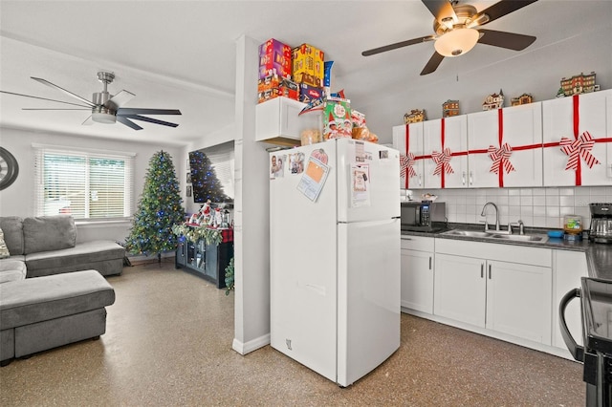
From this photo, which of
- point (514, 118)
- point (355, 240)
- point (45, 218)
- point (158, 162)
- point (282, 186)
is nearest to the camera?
point (355, 240)

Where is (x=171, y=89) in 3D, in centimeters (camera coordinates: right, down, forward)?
(-154, -131, 348)

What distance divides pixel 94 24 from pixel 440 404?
347cm

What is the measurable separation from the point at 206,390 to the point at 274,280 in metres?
0.85

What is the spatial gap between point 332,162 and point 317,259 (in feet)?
2.15

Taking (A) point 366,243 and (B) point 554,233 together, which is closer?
(A) point 366,243

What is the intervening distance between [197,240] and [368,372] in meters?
3.55

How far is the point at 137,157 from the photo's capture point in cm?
614

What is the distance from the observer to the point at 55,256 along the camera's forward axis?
13.9ft

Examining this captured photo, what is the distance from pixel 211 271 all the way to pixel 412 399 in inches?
132

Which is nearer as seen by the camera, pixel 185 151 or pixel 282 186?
pixel 282 186

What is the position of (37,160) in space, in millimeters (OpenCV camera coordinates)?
(-4487, -712, 5102)

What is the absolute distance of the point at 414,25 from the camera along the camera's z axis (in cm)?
233

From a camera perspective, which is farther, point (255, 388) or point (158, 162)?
point (158, 162)

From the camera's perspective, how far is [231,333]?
9.14ft

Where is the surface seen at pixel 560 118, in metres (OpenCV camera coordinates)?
(2.11, -0.70, 2.53)

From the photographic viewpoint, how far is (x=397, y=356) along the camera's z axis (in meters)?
2.35

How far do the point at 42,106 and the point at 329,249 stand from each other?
4241 millimetres

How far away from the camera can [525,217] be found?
117 inches

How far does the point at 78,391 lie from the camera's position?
196cm

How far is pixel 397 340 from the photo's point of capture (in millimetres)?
2414

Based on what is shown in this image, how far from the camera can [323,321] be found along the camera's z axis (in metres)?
2.04

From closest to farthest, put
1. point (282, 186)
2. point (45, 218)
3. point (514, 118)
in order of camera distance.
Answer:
point (282, 186)
point (514, 118)
point (45, 218)
